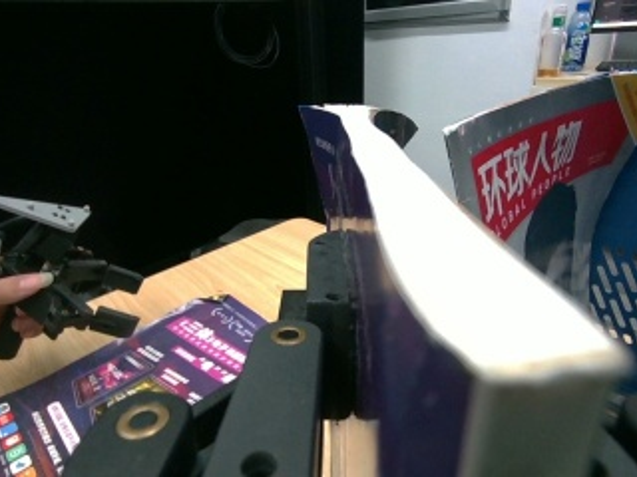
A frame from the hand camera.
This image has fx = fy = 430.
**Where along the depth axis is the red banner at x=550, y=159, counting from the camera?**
9.8 inches.

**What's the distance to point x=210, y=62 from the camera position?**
59.8 inches.

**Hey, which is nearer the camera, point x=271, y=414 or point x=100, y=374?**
Point x=271, y=414.

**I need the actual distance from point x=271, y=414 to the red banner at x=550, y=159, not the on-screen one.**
9.7 inches.

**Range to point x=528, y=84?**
54.1 inches.

